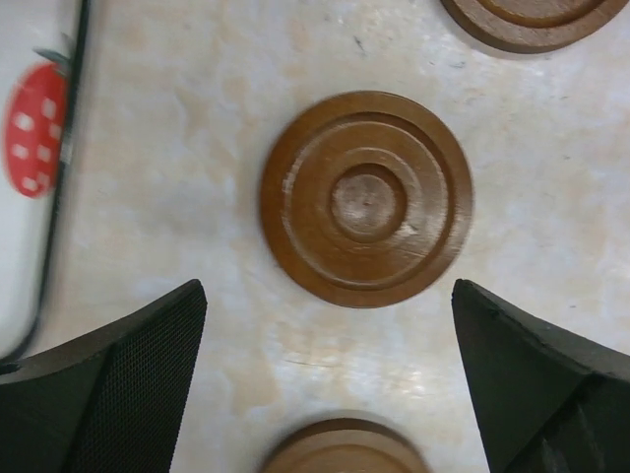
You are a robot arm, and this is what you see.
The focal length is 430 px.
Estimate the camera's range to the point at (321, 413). 24.1 cm
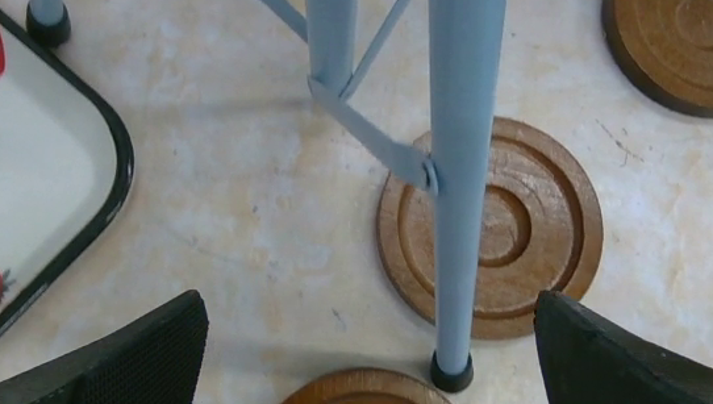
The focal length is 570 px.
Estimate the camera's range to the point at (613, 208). 28.7 cm
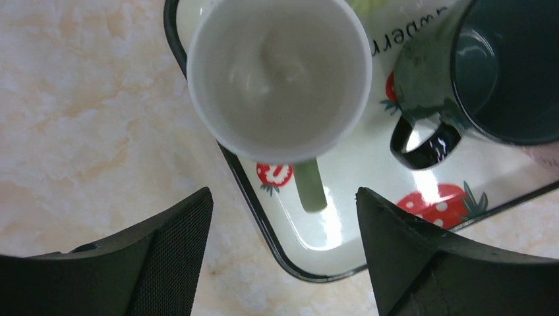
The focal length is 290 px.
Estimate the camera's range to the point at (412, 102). 19.8 cm
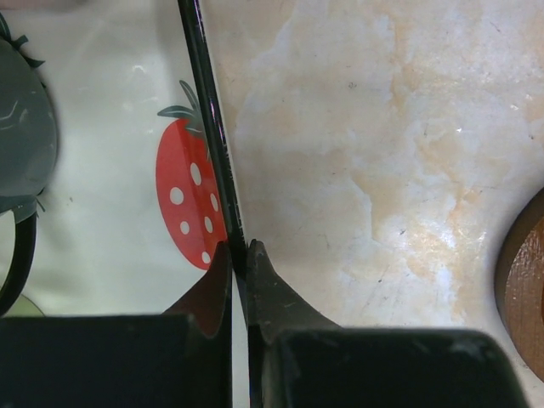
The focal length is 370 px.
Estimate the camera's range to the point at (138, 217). 16.4 cm
